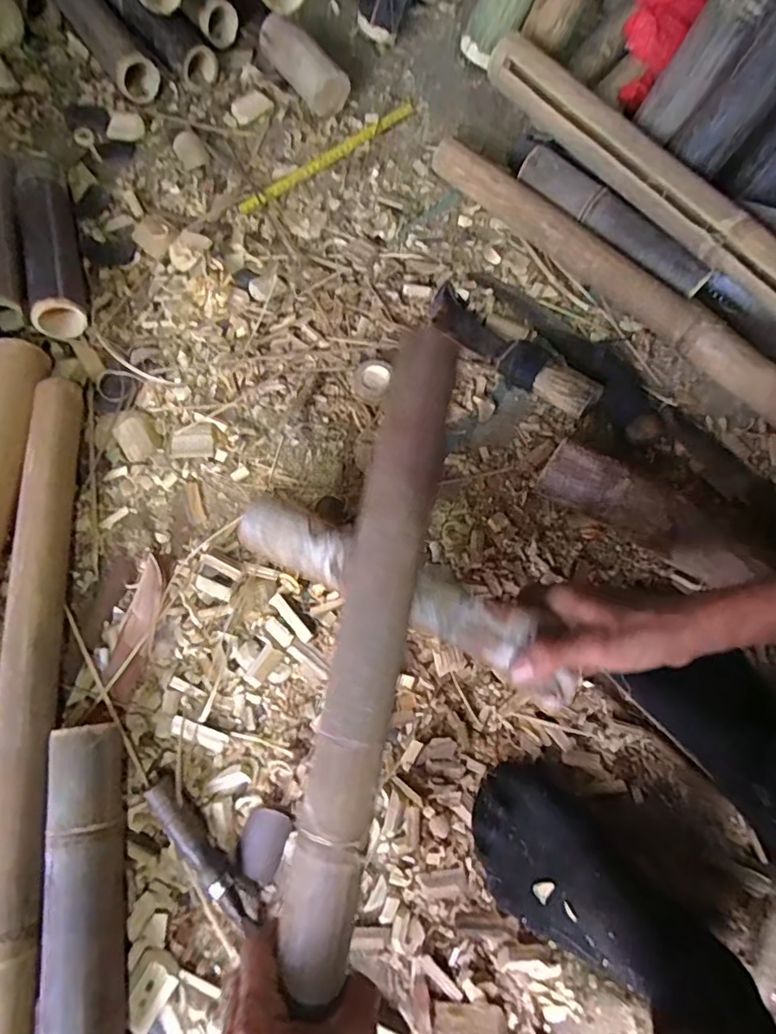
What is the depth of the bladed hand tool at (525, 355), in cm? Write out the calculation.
Edge pixels: (432, 302), (588, 409)
Actual size across the line of sight ≈ 21.7 cm
Size in pixels = √((588 - 432)² + (409 - 302)²) = 189 px
Focal length ≈ 540 px
Distance from the camera = focal length · actual size / size in pixels = 540 · 21.7 / 189 = 62.0 cm
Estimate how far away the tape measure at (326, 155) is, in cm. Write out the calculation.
Edge pixels: (239, 212), (413, 106)
Actual size across the line of sight ≈ 28.1 cm
Size in pixels = √((413 - 239)² + (212 - 106)²) = 204 px
Distance from the camera = focal length · actual size / size in pixels = 540 · 28.1 / 204 = 74.4 cm
